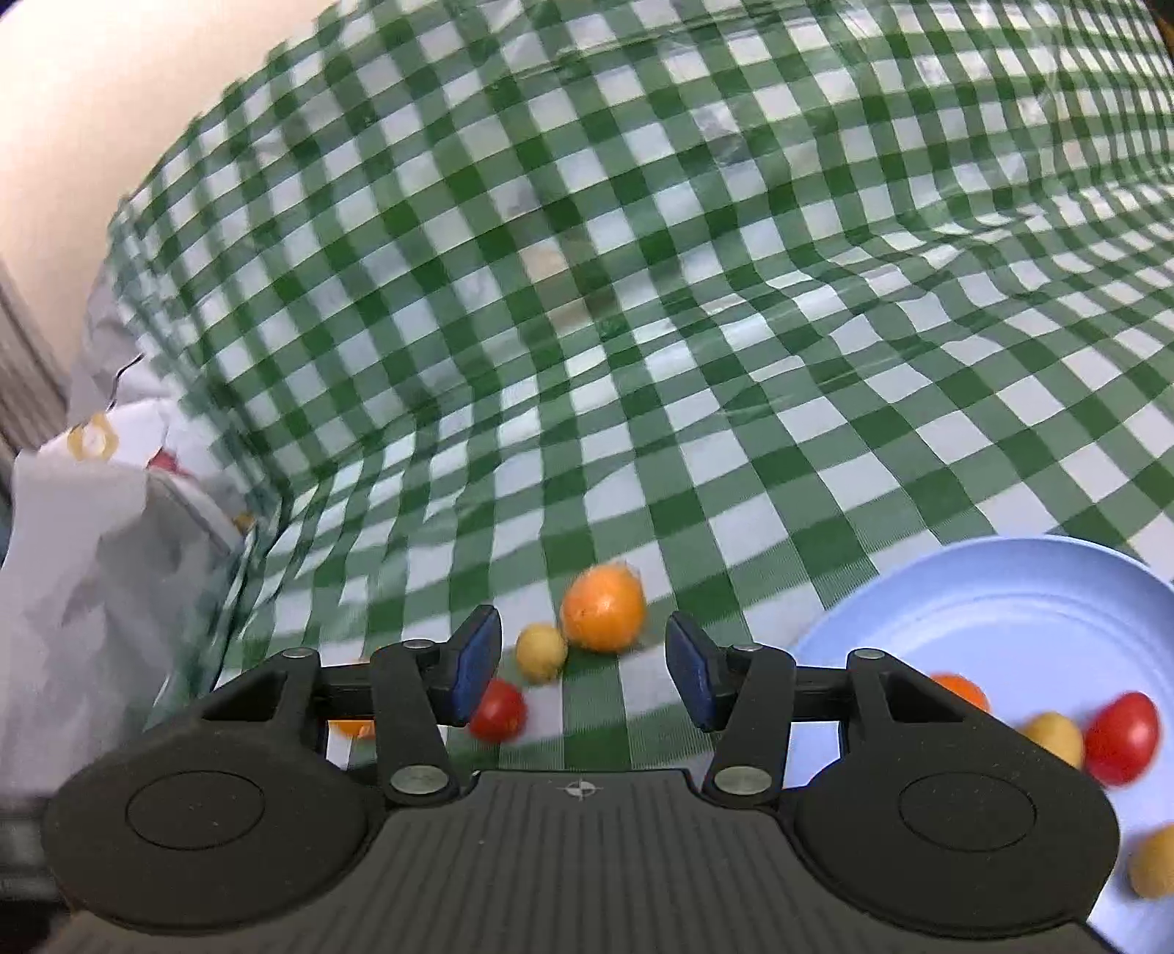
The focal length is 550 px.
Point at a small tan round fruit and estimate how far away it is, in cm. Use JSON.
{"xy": [540, 650], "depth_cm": 24.4}
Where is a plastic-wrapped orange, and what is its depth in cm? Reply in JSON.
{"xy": [605, 607], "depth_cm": 23.6}
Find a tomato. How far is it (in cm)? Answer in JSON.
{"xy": [499, 717], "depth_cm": 22.5}
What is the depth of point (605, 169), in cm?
40.1
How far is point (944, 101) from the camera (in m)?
0.337
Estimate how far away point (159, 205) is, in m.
0.390
